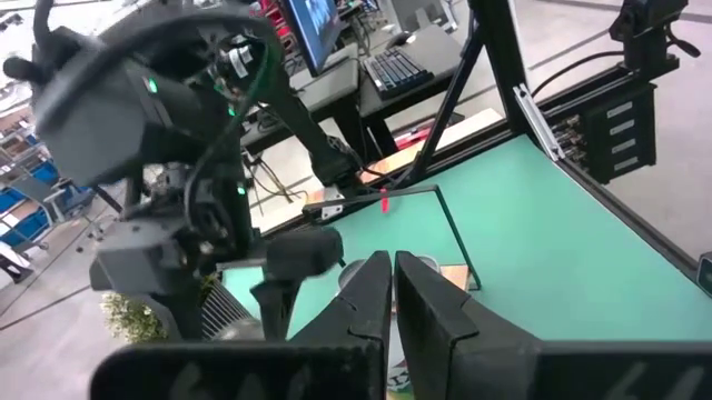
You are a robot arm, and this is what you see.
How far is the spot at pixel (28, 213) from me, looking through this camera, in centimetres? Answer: The depth is 461.8 centimetres.
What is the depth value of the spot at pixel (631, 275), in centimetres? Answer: The spot at pixel (631, 275) sits about 40.3 centimetres away.
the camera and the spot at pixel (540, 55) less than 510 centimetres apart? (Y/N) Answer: Y.
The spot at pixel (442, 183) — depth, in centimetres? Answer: Looks like 70.2 centimetres.
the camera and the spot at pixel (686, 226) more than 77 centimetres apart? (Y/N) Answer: Y.
